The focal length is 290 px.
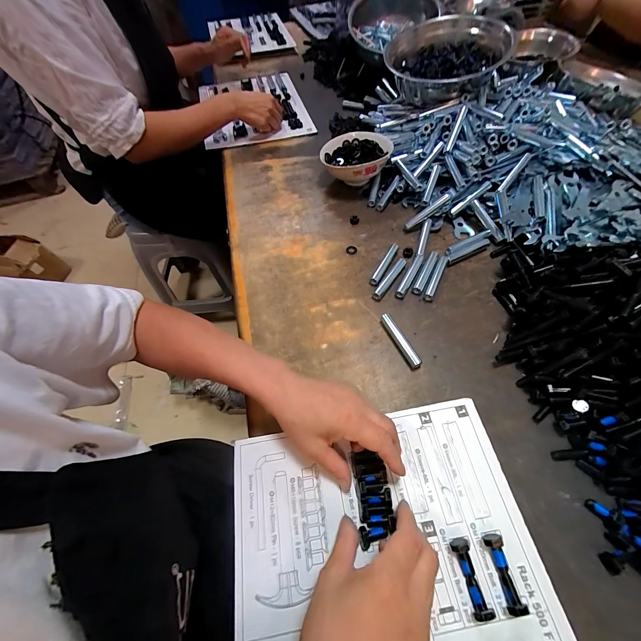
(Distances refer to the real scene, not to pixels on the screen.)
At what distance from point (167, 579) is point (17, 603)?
0.09 meters

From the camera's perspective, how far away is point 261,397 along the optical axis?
0.932 feet

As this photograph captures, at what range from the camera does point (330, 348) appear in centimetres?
41.5

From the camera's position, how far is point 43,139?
5.870 feet

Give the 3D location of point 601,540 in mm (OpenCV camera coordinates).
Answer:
(287, 225, 292)

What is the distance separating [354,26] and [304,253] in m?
0.69

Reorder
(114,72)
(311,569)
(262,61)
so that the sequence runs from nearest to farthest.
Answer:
(311,569) → (114,72) → (262,61)

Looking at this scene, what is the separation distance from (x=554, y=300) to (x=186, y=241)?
0.94 meters

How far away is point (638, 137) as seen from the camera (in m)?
0.53

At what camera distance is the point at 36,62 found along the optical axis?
463 mm

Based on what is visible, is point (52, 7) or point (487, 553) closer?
point (487, 553)

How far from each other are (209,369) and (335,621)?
0.22 m

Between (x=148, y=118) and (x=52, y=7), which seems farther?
(x=148, y=118)

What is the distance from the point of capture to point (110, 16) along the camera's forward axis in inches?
20.22

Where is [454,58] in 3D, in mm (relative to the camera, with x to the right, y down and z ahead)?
(313, -611, 665)

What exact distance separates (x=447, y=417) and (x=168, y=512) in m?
0.29

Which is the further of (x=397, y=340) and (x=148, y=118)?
(x=148, y=118)

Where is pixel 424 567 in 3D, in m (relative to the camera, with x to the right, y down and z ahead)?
(0.079, 0.187, 0.216)

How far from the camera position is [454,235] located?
52.8 cm

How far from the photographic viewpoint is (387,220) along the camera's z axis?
0.56 metres

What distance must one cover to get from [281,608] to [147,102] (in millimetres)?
919

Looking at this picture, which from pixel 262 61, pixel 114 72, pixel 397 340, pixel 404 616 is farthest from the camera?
pixel 262 61

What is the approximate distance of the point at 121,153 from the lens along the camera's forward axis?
1.892 ft
